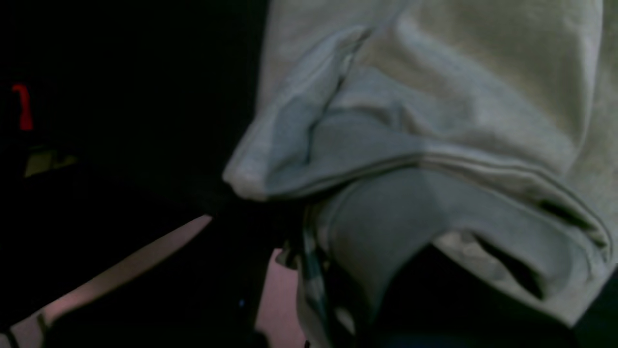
Of the two, the point at (208,183) and the point at (252,50), the one nearest the camera is the point at (252,50).
Depth comparison of the point at (12,89) and the point at (212,182): the farther is the point at (12,89).
In camera coordinates, the point at (252,98) has a depth of 20.0 cm.
The distance between the camera and the point at (245,33) comes out to 18.7 cm.
The direct distance between the point at (208,183) and the point at (242,87) works out to 9.4 cm.
The point at (242,87) lies at roughly 20.0 cm from the camera.
